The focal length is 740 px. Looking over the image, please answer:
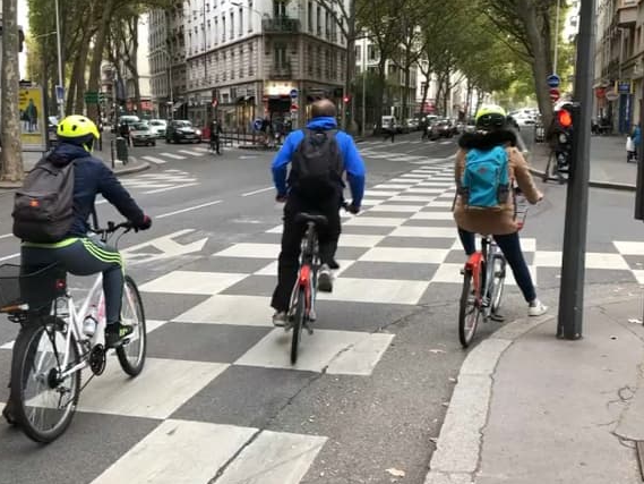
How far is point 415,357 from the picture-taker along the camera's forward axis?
5.30m

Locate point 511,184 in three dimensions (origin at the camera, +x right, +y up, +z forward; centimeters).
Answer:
(138, 42, 552)

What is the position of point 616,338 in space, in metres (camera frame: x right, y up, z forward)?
(2.07, -0.68, 5.35)

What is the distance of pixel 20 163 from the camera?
20.2m

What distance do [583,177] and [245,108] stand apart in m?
57.3

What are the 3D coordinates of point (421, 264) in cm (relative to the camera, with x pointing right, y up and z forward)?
(115, -26, 862)

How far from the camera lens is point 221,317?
631 centimetres

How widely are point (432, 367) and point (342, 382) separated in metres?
0.70

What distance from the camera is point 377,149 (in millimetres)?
39911

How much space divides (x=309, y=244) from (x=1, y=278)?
2.25 metres

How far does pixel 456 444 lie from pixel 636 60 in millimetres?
46327

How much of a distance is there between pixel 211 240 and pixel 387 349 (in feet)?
17.2

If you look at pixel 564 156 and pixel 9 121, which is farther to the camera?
pixel 9 121

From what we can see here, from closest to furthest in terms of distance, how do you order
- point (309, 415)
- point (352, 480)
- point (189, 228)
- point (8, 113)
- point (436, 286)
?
point (352, 480) < point (309, 415) < point (436, 286) < point (189, 228) < point (8, 113)

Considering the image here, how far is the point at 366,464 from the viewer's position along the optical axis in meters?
3.63

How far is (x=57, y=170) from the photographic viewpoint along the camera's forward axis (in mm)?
3846

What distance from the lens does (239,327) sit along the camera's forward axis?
6.03 metres

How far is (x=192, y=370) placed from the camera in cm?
497

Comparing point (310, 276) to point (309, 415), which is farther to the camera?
point (310, 276)

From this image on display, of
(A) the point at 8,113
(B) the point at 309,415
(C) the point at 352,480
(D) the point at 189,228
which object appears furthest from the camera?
(A) the point at 8,113

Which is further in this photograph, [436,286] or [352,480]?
[436,286]

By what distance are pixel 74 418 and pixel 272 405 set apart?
1.14 meters

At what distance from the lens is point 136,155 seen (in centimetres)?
3475
